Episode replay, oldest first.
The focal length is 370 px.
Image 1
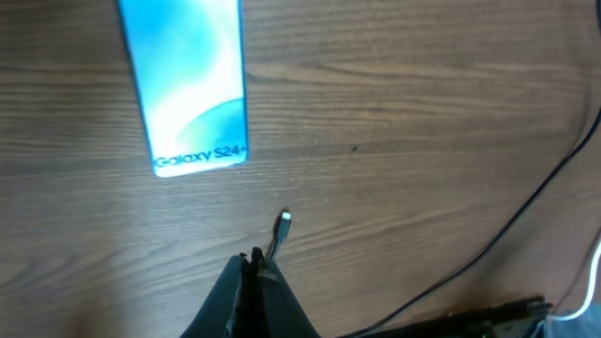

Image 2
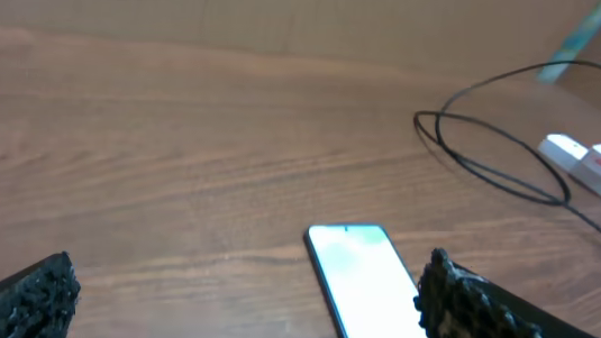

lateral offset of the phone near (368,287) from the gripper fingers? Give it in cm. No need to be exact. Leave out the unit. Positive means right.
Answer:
+8
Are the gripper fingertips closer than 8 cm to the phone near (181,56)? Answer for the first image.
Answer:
no
